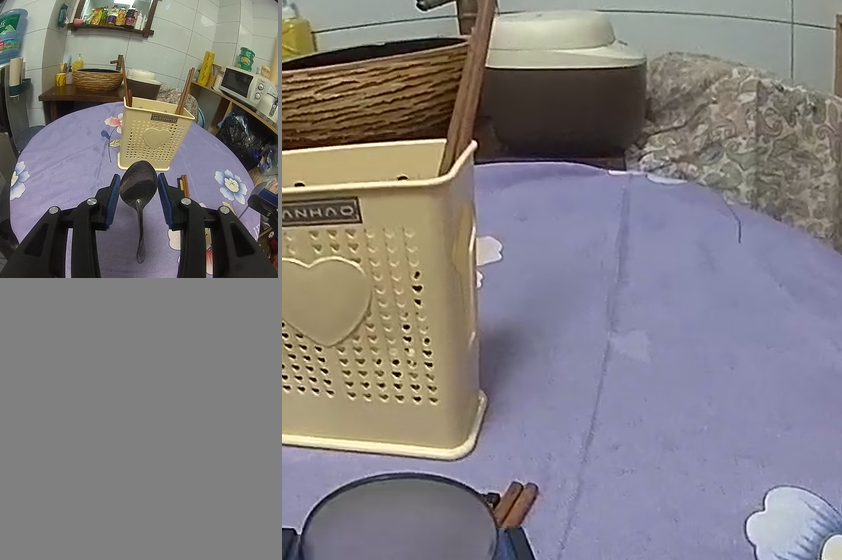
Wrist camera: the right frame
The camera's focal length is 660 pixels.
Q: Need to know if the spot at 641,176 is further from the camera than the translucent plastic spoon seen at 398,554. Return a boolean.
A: True
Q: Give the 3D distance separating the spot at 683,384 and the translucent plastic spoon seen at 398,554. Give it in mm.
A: About 297mm
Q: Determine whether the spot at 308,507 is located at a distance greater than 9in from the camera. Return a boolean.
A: True
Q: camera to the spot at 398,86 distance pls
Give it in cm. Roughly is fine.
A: About 88cm
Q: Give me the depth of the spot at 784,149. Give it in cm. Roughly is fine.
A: About 85cm
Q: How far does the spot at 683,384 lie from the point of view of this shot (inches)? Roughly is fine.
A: About 16in
